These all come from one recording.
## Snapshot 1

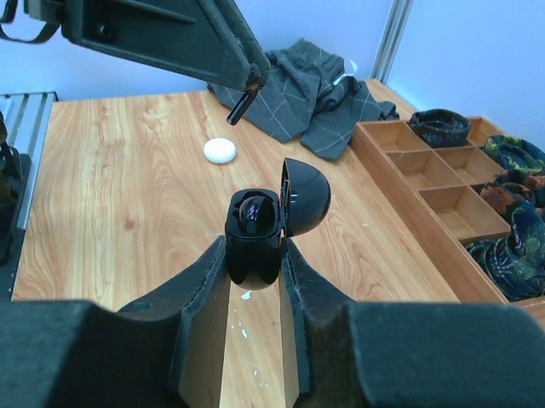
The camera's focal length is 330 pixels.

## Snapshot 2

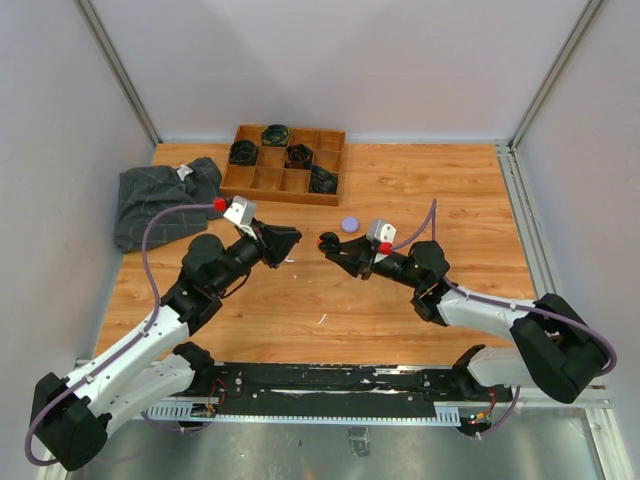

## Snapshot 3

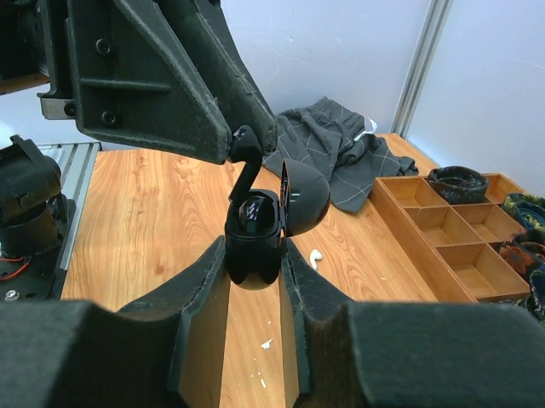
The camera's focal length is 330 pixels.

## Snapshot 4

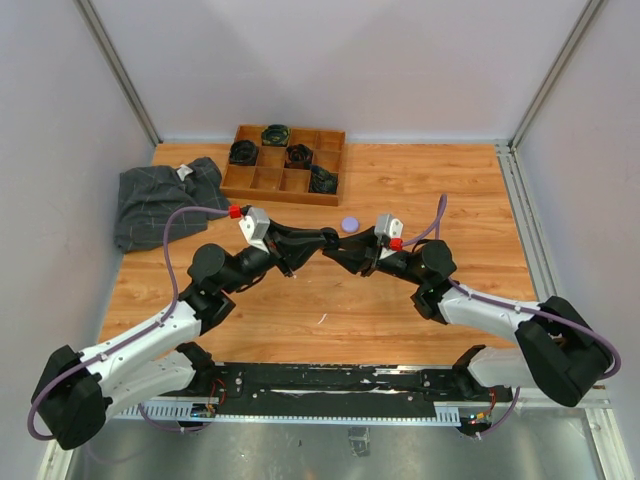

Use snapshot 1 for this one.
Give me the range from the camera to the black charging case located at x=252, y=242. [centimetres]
About 11.1 centimeters from the camera.
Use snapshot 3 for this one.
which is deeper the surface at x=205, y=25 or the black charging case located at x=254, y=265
Looks like the surface at x=205, y=25.
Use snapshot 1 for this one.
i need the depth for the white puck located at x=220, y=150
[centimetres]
I'd say 50.9 centimeters.
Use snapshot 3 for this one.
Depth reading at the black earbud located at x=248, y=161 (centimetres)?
Maybe 12.0 centimeters.
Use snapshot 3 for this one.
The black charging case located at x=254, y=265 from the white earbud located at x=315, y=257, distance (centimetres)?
Roughly 36.7 centimeters in a straight line.
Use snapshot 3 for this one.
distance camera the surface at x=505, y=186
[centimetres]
Maybe 60.7 centimeters.
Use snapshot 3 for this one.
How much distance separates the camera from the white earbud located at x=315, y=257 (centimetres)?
47.1 centimeters.
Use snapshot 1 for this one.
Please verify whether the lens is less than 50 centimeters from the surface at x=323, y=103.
No
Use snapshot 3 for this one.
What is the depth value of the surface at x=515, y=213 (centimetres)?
The surface at x=515, y=213 sits about 50.5 centimeters away.
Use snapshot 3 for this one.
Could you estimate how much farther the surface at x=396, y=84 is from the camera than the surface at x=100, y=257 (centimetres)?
Roughly 35.7 centimeters farther from the camera.
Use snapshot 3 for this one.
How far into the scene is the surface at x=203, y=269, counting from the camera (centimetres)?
Estimated at 10.4 centimeters.
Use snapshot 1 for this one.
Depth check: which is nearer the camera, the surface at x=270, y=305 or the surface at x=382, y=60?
The surface at x=270, y=305, it seems.
